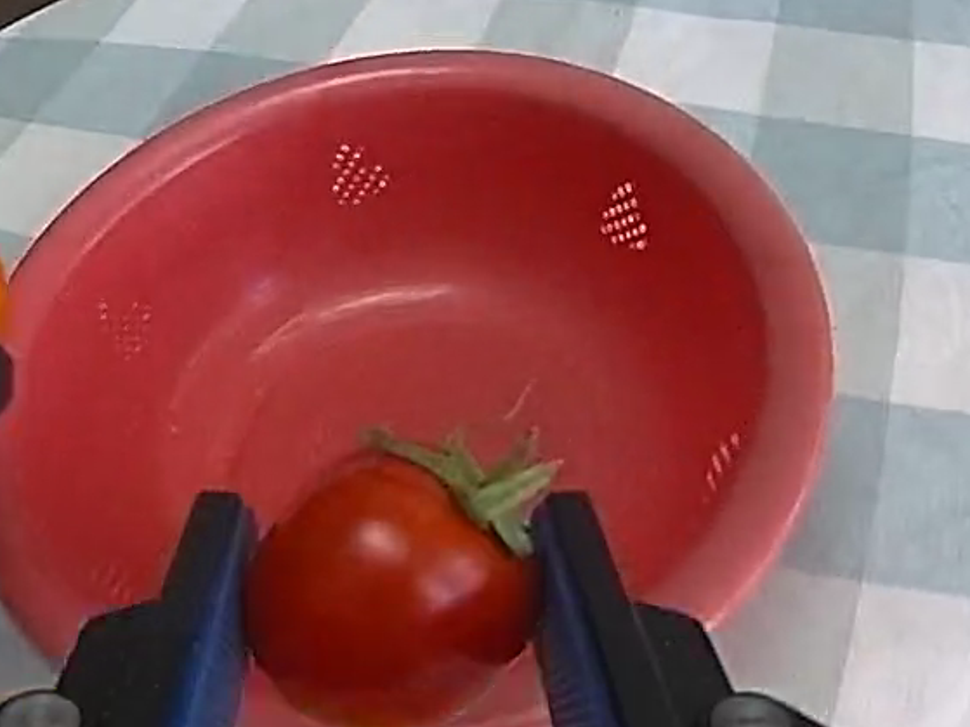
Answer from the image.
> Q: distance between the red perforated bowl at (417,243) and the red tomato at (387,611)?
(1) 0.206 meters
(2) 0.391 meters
(1)
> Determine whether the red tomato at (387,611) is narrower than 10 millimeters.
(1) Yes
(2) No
(2)
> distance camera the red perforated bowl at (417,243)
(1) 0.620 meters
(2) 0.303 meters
(2)
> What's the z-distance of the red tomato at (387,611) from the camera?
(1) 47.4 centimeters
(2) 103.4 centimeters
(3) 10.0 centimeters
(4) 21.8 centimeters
(3)
